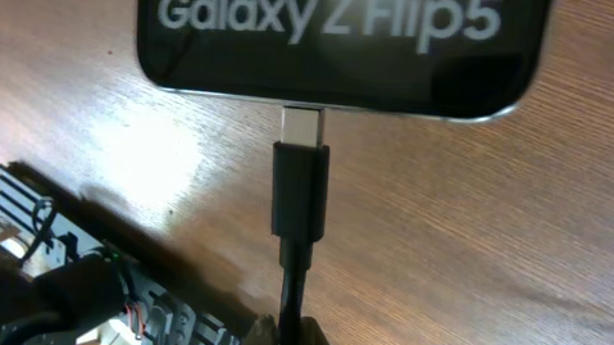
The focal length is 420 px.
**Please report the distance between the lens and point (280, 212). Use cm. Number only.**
9.1

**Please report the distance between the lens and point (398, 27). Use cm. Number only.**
6.4

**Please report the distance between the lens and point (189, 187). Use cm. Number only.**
35.7

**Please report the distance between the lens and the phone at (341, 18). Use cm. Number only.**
6.6

